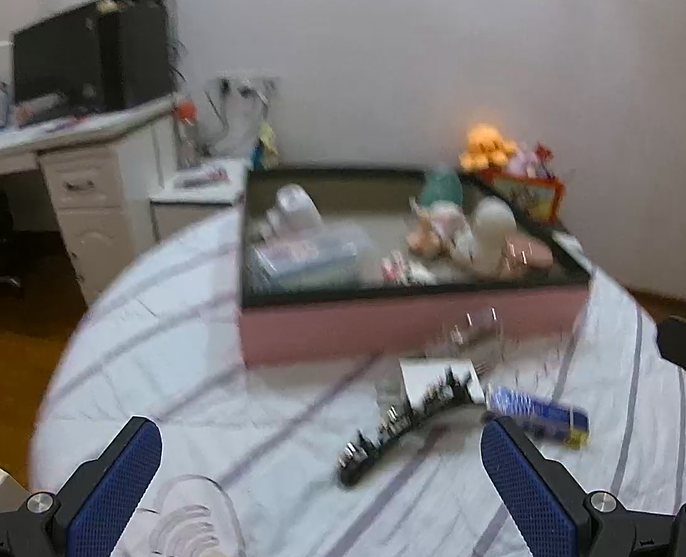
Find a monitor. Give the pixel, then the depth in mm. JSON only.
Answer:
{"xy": [59, 57], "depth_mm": 1032}

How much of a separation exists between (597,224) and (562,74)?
2.275 ft

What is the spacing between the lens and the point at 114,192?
976 mm

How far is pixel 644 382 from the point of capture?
0.25m

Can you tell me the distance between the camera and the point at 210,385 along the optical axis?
0.23 metres

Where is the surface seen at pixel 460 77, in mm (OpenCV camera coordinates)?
(435, -738, 1234)

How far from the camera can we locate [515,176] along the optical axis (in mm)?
1213

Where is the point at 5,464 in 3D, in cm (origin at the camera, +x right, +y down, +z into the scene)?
(-98.5, 52.8, 70.8)

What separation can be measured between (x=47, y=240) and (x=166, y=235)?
113.2 centimetres

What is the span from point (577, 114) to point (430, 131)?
63.3 centimetres

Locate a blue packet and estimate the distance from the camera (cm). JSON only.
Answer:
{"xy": [541, 417], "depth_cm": 21.2}

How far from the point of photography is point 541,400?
0.725 ft

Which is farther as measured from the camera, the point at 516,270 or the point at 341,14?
the point at 341,14

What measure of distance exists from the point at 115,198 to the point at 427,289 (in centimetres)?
106.6

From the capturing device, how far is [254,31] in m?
1.18

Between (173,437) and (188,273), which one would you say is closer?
(173,437)

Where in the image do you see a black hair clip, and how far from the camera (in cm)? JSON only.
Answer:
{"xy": [395, 425], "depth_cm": 19.7}

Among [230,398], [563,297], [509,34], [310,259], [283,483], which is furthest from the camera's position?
[509,34]

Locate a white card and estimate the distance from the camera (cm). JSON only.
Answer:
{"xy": [418, 375], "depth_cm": 23.0}

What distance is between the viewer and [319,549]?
0.15 meters

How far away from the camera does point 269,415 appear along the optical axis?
216mm
